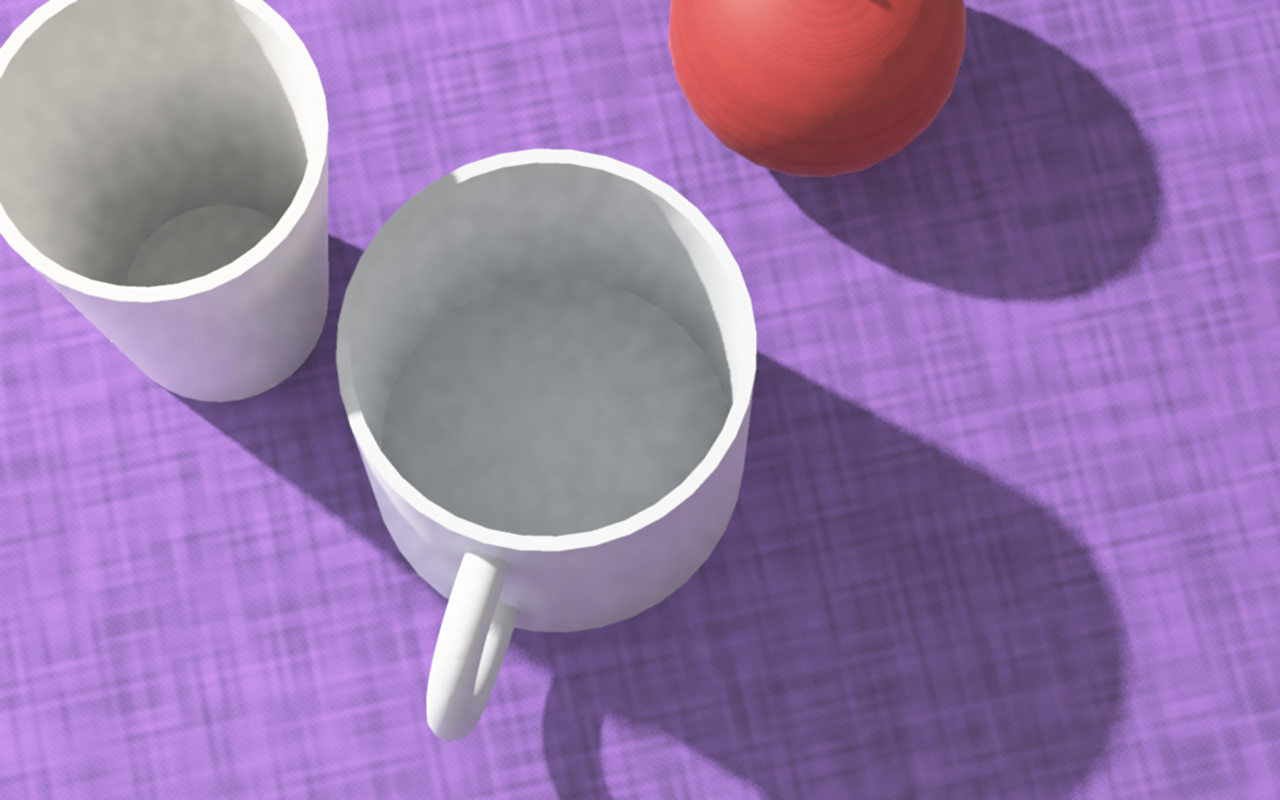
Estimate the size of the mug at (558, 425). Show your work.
Actual size ≈ 8.6 cm
Edge pixels: (369, 476), (754, 374)
Size in the image = √((754 − 369)² + (476 − 374)²) = 398 px
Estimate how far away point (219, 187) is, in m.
0.745
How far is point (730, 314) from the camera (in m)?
0.680
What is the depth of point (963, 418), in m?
0.743
